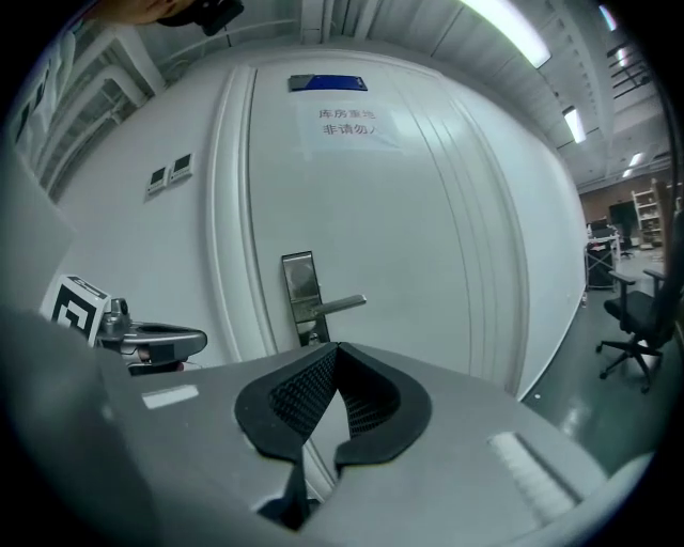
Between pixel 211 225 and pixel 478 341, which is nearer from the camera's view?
pixel 211 225

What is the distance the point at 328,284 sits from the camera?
1.174 feet

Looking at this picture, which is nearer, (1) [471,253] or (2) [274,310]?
(2) [274,310]

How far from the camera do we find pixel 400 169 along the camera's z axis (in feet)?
1.309

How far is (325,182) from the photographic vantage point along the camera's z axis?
1.204 ft

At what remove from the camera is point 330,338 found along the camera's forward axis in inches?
13.89

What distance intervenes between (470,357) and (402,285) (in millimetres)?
374

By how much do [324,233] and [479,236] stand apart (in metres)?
0.497

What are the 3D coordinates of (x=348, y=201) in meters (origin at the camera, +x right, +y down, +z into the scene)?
(0.019, -0.164, 0.373)

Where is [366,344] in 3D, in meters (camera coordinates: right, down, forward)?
(0.059, 0.180, 0.362)

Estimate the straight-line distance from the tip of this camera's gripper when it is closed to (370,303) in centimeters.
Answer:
27.5

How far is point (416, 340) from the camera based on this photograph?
1.255 ft

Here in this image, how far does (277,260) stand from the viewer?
345 millimetres

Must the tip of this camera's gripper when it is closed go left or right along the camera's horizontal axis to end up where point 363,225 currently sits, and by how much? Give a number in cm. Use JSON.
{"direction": "right", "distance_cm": 6.1}

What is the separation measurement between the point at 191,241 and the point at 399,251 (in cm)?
52.7

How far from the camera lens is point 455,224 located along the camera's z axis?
417mm

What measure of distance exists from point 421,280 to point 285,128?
1.843 ft

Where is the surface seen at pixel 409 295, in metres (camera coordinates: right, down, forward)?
(0.173, 0.066, 0.385)

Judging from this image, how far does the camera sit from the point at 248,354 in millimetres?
317

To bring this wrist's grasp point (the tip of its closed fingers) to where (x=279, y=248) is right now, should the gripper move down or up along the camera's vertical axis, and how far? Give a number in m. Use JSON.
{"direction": "up", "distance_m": 0.100}

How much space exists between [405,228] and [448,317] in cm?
28.1

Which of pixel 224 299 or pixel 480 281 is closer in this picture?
pixel 224 299

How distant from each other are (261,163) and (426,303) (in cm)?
56.4

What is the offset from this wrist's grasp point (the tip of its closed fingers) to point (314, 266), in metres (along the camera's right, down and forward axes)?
(-0.052, -0.059, 0.248)

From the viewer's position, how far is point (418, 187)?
0.404 meters
